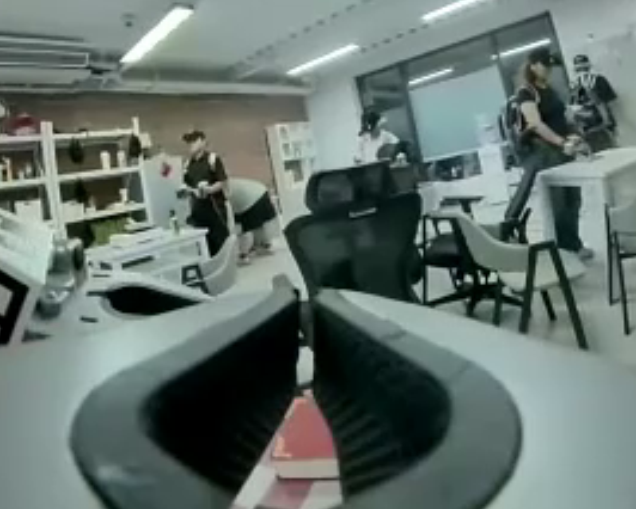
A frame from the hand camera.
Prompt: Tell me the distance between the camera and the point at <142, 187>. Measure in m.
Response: about 3.83 m

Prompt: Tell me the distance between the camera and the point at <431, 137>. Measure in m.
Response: about 4.87 m

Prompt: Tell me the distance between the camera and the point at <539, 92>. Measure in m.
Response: about 2.27 m

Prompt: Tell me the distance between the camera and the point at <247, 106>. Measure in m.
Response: about 5.02 m

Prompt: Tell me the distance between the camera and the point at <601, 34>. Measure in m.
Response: about 3.23 m

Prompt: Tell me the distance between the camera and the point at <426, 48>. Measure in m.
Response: about 4.19 m

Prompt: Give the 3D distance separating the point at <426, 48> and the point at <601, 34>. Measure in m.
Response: about 2.33 m

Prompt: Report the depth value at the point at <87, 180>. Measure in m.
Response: about 3.52 m

